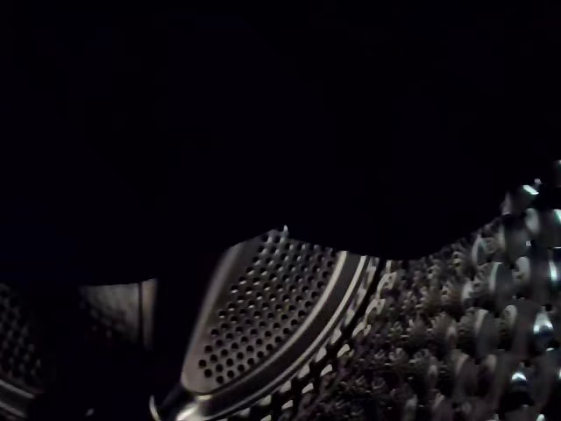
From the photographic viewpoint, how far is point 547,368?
3.21 inches

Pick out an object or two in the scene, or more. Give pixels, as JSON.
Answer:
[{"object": "washing machine drum", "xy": [438, 352]}]
